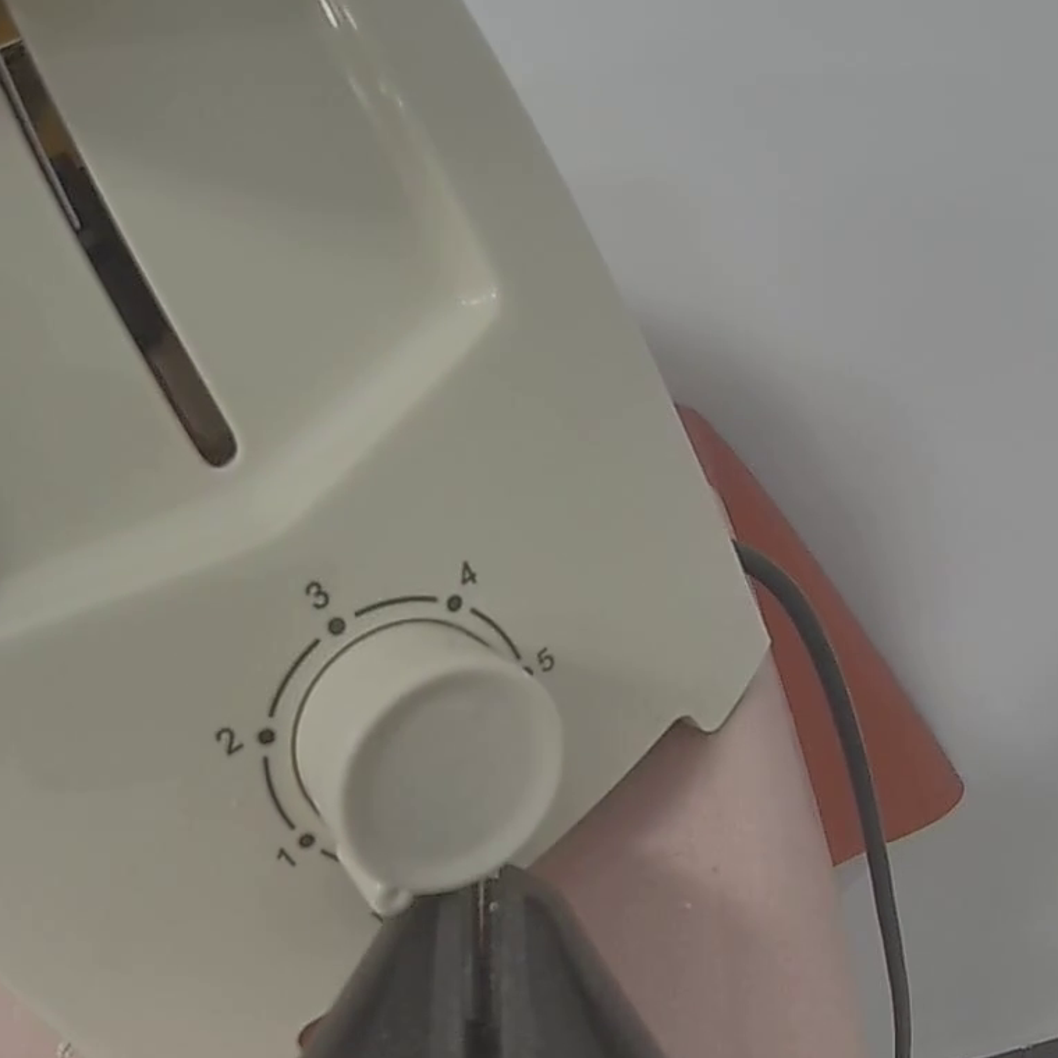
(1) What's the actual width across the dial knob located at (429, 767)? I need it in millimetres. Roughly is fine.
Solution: 29
